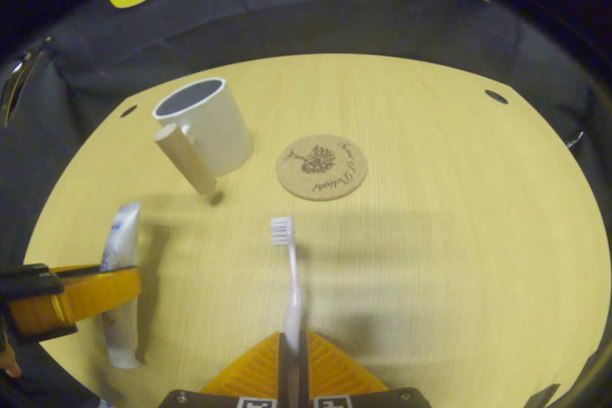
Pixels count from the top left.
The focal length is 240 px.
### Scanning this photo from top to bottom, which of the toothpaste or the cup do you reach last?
The toothpaste

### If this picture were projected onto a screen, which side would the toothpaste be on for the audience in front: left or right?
Left

